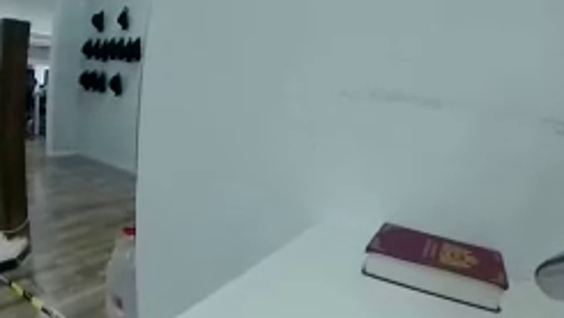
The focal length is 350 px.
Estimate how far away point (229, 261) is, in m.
0.853
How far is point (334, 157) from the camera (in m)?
0.708
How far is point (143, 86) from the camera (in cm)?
88.9
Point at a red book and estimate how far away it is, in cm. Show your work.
Location: (461, 273)
Edges: (367, 248), (507, 284)
Size in the image = sqrt((507 - 367)^2 + (284 - 248)^2) = 145 px
Physical size: about 22.4 cm
Depth = focal length * physical size / size in the image = 350 * 22.4 / 145 = 54.1 cm
